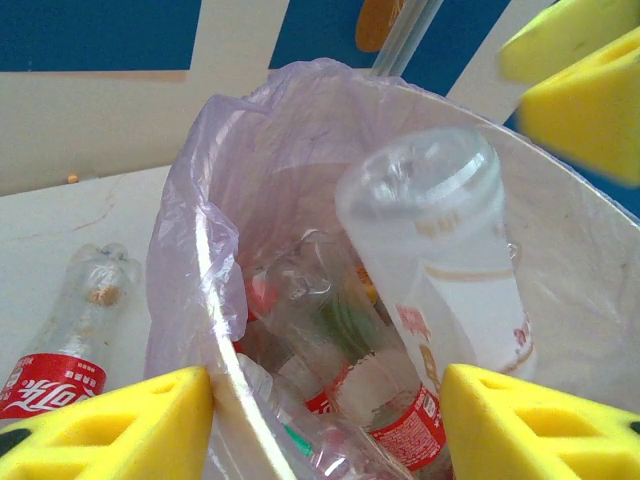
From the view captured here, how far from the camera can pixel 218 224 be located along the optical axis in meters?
0.103

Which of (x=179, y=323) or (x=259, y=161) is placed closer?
(x=179, y=323)

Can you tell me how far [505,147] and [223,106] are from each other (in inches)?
7.72

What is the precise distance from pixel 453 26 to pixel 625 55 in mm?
641

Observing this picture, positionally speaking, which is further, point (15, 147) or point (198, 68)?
point (198, 68)

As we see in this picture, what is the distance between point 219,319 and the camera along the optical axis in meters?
0.084

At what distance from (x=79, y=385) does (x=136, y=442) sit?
0.273m

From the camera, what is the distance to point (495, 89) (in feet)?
2.075

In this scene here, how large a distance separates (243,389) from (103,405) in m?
0.026

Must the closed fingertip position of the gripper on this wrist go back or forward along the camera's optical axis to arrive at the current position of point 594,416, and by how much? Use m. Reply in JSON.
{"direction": "back", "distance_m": 0.028}

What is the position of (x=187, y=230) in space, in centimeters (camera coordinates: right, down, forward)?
(-3.4, -0.2, 9.9)

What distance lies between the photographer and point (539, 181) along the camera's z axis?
25.3cm

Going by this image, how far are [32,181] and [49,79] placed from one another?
0.421 feet

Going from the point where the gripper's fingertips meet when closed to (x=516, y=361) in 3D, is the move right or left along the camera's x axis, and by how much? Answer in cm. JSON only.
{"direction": "right", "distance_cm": 7.4}

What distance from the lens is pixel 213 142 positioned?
4.69 inches

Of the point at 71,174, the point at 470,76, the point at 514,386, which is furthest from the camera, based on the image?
the point at 470,76

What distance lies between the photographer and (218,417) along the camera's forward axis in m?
0.092

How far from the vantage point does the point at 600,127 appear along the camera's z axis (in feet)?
0.350

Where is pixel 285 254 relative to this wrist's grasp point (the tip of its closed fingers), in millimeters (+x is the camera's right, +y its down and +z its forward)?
(-23, -26, 143)

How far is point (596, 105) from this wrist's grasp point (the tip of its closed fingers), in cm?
10.2

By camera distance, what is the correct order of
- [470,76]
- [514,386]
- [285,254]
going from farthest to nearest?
[470,76]
[285,254]
[514,386]

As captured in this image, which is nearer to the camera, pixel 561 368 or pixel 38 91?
pixel 561 368

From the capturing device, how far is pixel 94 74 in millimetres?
405

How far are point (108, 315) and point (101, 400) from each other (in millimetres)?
345

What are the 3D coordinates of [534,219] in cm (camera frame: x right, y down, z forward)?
(14.4, -1.3, 26.2)

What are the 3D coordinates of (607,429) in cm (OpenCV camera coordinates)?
(4.5, 3.0, 6.1)

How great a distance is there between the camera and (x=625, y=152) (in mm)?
104
